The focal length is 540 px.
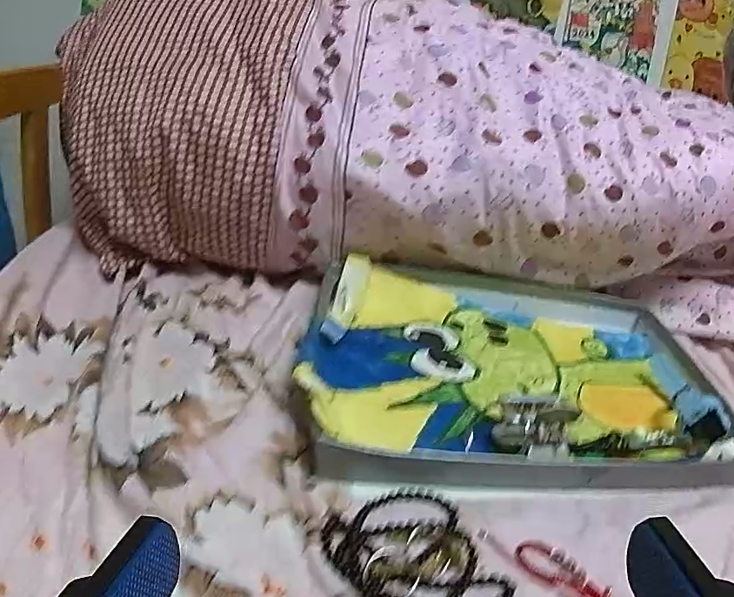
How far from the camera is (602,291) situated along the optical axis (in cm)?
58.0

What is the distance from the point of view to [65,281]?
466 mm

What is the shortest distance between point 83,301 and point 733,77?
108.8 centimetres

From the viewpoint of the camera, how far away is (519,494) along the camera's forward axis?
12.31 inches

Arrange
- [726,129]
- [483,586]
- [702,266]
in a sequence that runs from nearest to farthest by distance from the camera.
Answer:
[483,586], [726,129], [702,266]

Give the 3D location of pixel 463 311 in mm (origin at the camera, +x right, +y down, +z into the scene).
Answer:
(93, 12, 512)

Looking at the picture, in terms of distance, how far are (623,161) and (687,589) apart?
1.565 feet

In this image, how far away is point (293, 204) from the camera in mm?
466

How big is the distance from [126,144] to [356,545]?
15.74 inches

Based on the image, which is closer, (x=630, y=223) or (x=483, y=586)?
(x=483, y=586)

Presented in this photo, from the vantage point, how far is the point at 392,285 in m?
0.504

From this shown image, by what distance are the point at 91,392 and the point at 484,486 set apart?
260 millimetres

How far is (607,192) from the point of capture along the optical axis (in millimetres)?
458

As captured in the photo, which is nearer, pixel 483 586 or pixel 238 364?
pixel 483 586

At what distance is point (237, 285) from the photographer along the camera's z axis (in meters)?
0.522

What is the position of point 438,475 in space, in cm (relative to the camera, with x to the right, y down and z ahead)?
(4.3, 10.5, 30.4)

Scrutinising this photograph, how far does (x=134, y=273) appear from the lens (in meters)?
0.500

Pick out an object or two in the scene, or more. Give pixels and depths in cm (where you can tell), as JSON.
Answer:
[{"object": "rolled pink dotted quilt", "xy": [483, 149], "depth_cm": 45.7}, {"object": "grey tray", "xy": [535, 475], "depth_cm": 30.7}, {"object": "red string bracelet", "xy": [565, 571]}]
